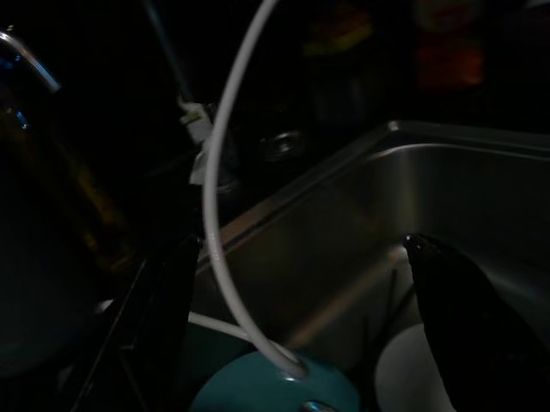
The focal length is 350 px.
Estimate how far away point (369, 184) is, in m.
0.479
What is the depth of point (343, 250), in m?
0.485
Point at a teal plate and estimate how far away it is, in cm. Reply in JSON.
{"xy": [275, 390], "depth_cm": 41.2}
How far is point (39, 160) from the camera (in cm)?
30.2
